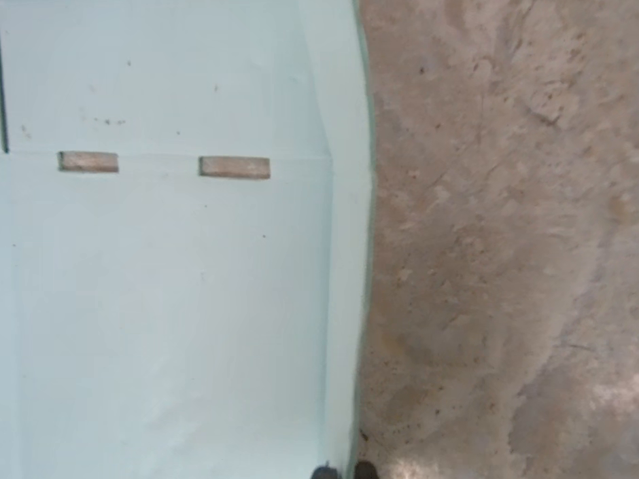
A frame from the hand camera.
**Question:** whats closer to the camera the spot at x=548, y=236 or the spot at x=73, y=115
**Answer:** the spot at x=548, y=236

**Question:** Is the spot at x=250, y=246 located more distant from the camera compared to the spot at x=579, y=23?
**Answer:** yes

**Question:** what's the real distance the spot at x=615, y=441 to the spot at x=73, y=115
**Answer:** ~15.6cm

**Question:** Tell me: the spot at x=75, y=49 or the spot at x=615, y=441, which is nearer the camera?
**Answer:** the spot at x=615, y=441

